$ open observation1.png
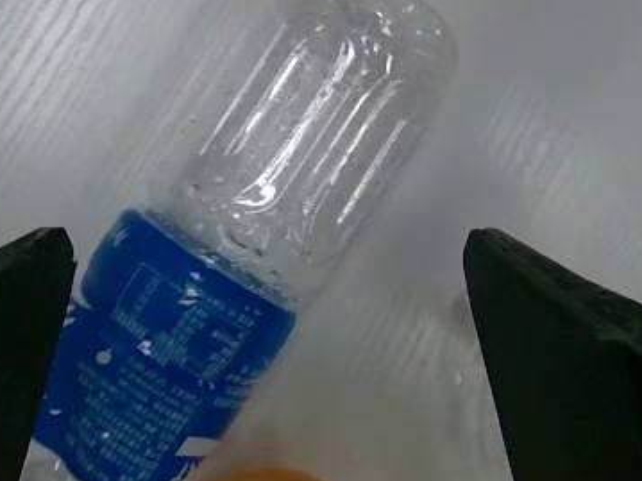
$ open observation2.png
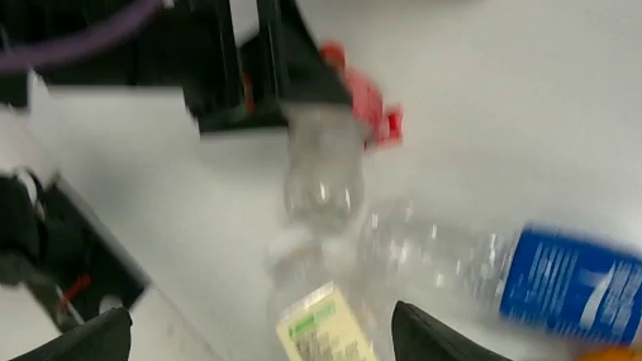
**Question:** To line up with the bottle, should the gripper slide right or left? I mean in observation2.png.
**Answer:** Right

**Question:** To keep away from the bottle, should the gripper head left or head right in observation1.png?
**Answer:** Right

